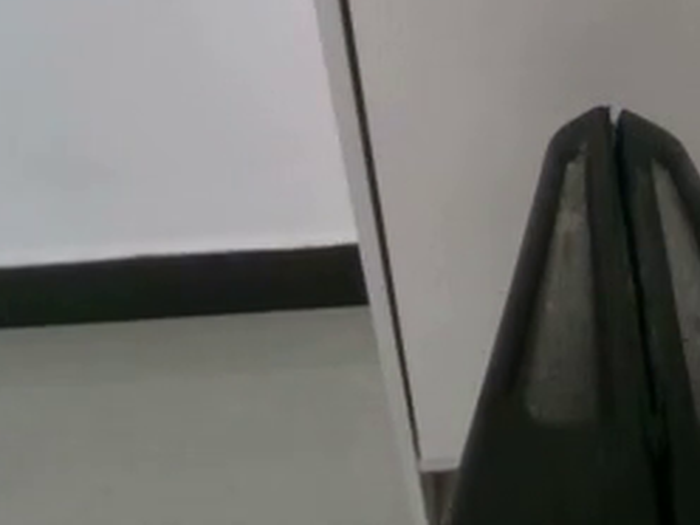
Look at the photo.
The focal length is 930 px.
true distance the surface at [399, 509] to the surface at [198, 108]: 31.9 cm
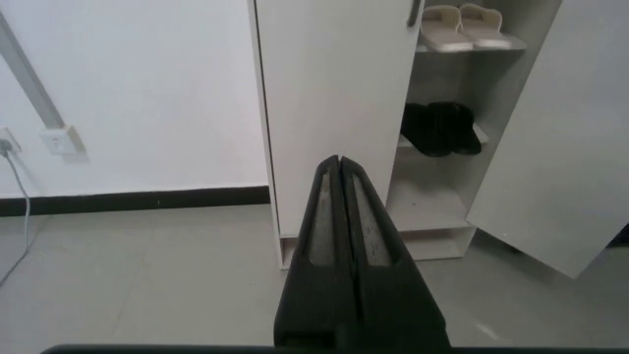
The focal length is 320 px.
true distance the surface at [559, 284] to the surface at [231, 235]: 87.2 cm
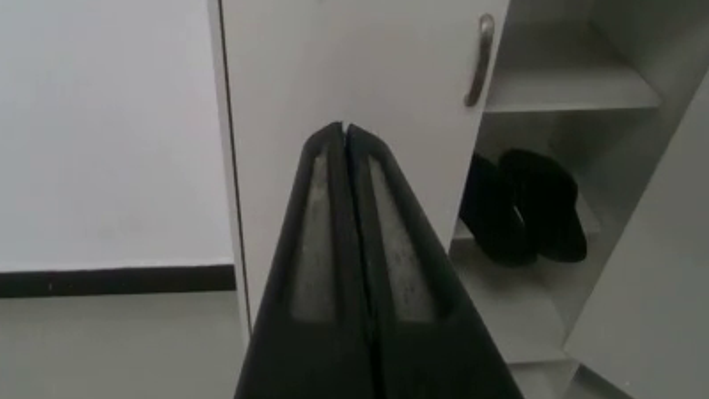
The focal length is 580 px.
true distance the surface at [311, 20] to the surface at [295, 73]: 5.0 cm
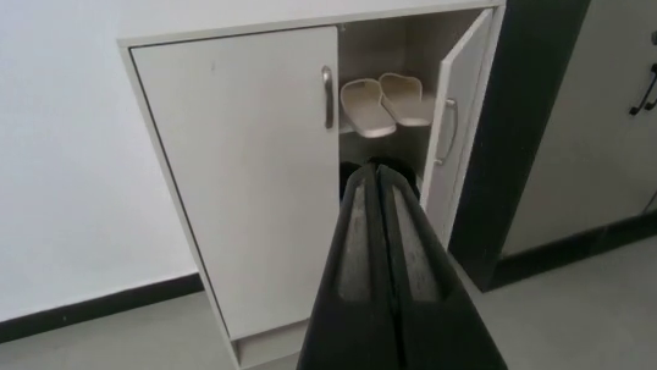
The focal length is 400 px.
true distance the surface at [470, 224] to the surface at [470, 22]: 57.3 cm
